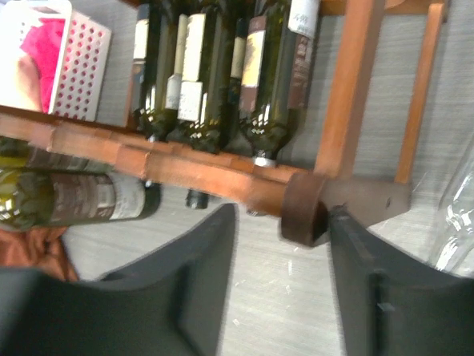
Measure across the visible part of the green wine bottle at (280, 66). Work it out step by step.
Physical size ≈ 7.1 cm
Opposite edges: (245, 62), (309, 71)
Size in the image = √((309 − 245)² + (71 − 62)²) = 65 px
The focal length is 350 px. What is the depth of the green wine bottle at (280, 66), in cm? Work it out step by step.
Distance from the camera = focal length × physical size / size in the image = 350 × 7.1 / 65 = 38.2 cm
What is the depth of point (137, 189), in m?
0.491
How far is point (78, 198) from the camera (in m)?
0.412
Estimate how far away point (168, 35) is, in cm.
44.6
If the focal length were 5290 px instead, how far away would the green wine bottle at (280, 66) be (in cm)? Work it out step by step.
Distance from the camera = focal length × physical size / size in the image = 5290 × 7.1 / 65 = 577.8 cm
